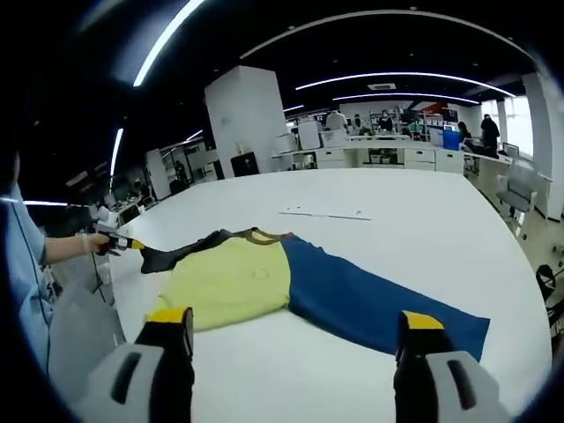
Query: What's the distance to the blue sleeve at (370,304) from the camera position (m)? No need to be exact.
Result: 0.23 m.
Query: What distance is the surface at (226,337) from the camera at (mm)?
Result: 226 mm.
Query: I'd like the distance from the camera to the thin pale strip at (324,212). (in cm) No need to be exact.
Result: 54 cm.
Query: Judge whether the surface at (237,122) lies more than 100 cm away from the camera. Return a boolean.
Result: True
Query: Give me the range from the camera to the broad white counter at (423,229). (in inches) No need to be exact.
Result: 14 in.
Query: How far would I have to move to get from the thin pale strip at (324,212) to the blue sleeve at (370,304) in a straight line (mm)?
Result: 340 mm.
